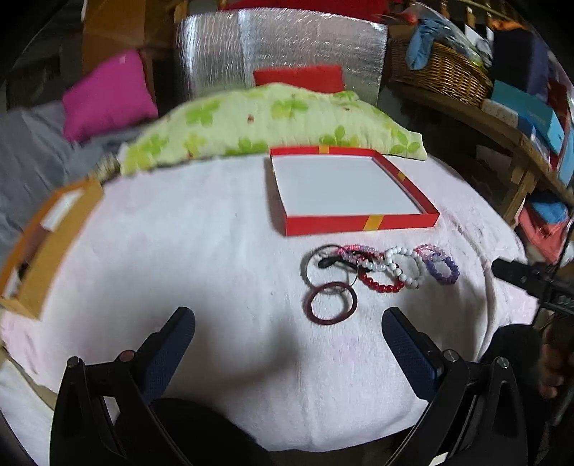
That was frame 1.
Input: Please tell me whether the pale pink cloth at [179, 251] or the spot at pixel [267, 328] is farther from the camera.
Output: the pale pink cloth at [179, 251]
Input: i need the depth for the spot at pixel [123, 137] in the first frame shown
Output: 20.7 inches
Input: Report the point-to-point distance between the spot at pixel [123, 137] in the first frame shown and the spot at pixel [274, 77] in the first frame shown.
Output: 27.3 inches
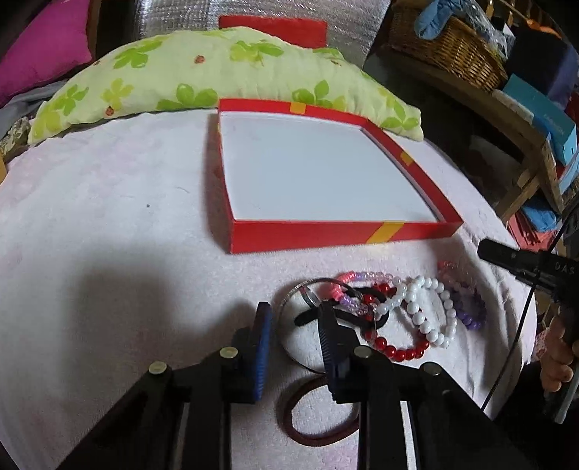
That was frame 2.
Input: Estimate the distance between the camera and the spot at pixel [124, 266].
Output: 5.2 inches
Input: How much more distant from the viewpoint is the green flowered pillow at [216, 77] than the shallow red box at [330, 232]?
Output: 5.4 inches
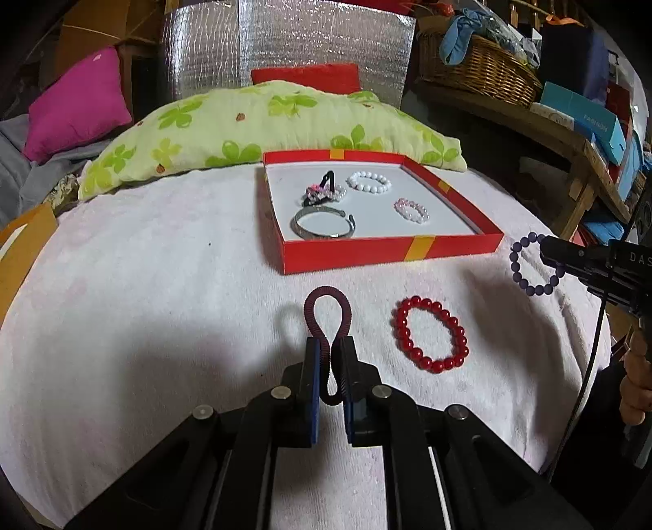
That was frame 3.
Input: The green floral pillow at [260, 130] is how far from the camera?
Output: 14.9 inches
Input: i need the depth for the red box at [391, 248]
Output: 8.4 inches
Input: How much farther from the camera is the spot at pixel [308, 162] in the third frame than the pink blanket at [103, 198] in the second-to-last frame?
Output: 8.9 inches
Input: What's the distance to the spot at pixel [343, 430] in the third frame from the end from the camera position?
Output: 5.4 inches
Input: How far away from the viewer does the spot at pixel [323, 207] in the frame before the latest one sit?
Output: 8.2 inches
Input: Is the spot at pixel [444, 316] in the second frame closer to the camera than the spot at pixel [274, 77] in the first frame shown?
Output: yep
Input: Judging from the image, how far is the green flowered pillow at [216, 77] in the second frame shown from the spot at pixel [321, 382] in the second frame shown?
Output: 16.5 inches
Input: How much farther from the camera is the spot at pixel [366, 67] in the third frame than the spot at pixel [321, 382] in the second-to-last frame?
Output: 24.4 inches
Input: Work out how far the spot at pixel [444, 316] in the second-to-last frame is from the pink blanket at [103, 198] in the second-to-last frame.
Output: 13.1 inches
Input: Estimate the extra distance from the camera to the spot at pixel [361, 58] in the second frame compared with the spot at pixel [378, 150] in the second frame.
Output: 16.3 inches
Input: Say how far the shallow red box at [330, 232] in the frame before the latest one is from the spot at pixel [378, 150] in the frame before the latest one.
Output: 10.2 inches
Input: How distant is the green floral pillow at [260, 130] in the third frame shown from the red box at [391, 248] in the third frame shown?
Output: 13.3 inches
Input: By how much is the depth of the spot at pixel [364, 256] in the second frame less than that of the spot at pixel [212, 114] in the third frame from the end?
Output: 11.0 inches
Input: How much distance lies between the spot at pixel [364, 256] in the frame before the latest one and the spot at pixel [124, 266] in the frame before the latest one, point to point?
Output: 7.4 inches
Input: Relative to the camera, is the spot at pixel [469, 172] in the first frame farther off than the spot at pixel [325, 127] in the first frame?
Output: yep
